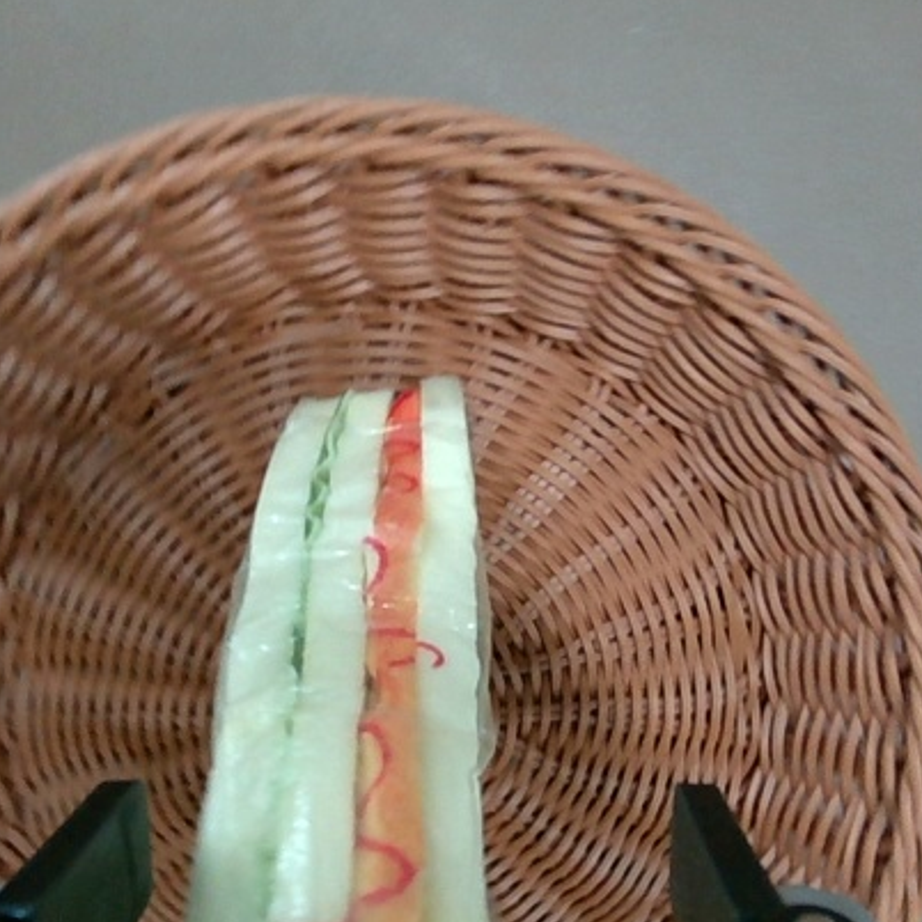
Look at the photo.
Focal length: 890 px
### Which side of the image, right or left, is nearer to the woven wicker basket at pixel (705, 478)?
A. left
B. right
B

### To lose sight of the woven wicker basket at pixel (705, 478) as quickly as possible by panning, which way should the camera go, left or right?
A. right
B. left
B

